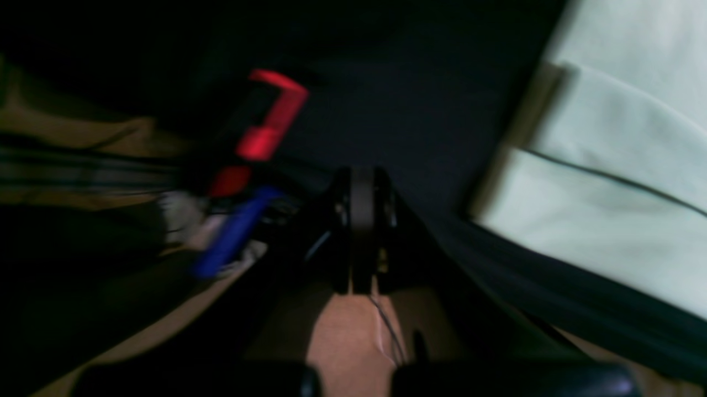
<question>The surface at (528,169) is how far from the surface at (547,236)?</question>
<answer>1.7 inches.</answer>
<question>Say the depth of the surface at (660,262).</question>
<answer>7.1 inches.</answer>
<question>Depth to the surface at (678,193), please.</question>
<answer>6.9 inches.</answer>
